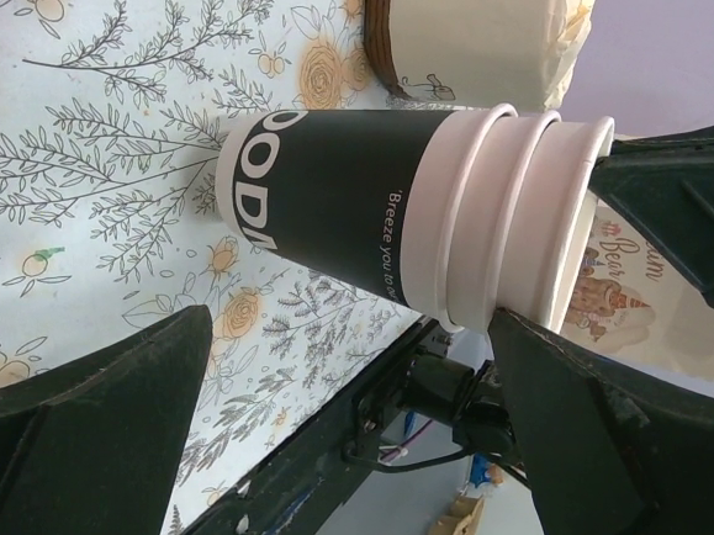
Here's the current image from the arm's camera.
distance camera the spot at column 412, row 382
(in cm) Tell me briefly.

48.0 cm, roughly.

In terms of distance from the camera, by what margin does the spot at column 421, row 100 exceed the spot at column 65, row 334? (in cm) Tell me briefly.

About 14.5 cm further away.

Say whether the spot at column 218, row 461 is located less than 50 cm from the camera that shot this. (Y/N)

Y.

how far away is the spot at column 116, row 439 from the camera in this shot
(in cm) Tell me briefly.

Estimated at 9.2 cm.

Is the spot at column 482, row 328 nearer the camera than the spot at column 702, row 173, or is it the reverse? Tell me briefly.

The spot at column 482, row 328, it seems.

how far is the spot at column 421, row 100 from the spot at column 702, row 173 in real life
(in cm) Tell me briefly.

19.3 cm

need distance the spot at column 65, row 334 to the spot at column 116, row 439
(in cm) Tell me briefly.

I'd say 11.7 cm.

